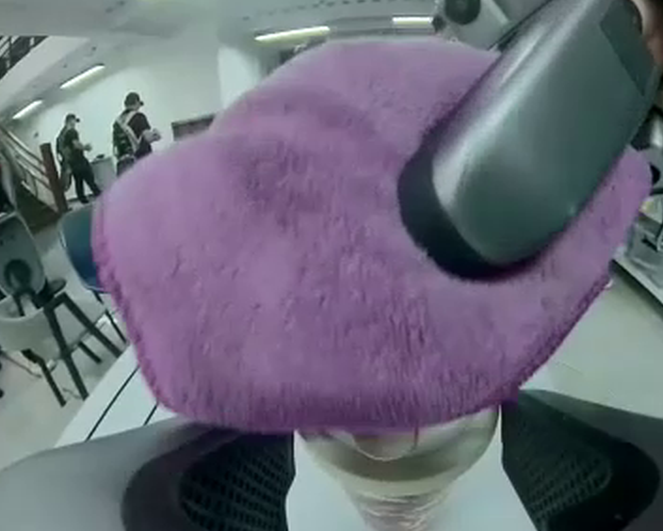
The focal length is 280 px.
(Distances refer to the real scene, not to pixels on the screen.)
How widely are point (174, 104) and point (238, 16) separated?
1905 mm

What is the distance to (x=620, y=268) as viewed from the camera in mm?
1560

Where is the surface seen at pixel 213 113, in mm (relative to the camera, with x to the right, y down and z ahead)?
(-2057, -2489, 4483)

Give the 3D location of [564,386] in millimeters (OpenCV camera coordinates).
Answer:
(1081, 607, 1014)

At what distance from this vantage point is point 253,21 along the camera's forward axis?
14.136 ft

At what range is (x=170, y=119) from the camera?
4.578 metres

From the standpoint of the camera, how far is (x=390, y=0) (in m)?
3.797

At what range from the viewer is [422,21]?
12.182ft

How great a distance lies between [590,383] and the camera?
97.2 centimetres

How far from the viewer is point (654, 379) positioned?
2.664 feet

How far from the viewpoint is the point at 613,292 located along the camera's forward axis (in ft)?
4.557

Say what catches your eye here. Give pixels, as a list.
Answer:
- clear drink container (394,475)
- cloth (306,272)
